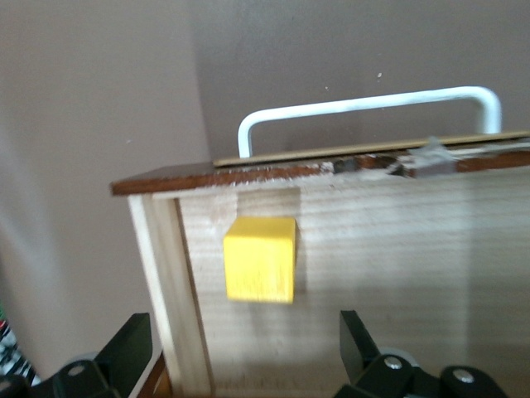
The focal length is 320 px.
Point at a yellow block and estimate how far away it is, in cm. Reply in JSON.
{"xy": [258, 244], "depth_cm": 22.1}
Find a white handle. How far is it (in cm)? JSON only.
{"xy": [490, 118], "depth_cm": 21.3}
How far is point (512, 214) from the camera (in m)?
0.238
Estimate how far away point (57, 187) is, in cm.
40.7
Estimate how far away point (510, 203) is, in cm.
23.6
